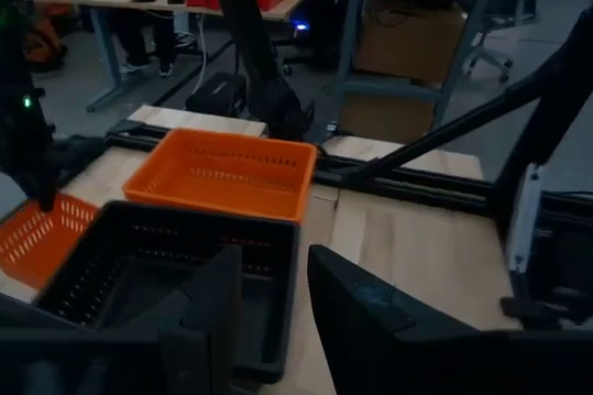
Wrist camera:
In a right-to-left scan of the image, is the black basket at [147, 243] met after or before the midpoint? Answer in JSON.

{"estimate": "after"}

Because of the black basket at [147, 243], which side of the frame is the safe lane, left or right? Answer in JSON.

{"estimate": "right"}

